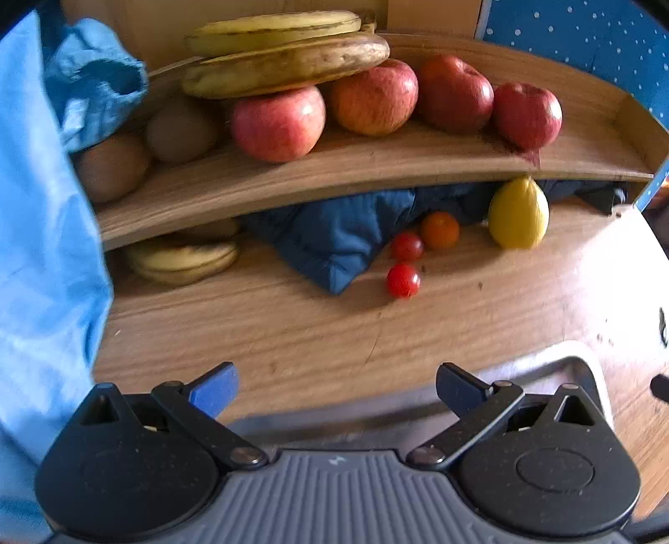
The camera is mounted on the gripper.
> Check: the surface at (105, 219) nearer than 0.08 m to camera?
no
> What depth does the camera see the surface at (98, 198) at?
0.174 m
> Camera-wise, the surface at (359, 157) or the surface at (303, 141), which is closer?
the surface at (303, 141)
